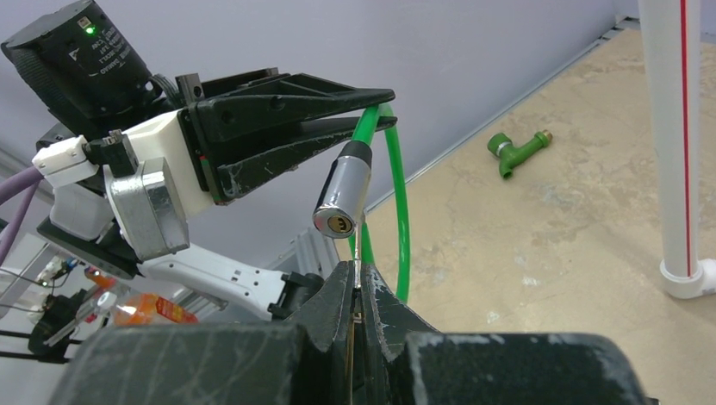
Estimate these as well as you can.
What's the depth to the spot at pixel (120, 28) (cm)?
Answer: 56.3cm.
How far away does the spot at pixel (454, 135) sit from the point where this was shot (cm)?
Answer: 81.6cm.
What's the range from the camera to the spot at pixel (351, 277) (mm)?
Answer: 119mm.
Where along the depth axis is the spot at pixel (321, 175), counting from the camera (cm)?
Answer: 79.1cm.
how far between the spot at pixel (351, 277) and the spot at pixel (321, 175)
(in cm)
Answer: 68.1cm.
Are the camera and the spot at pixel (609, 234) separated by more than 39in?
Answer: Nope.
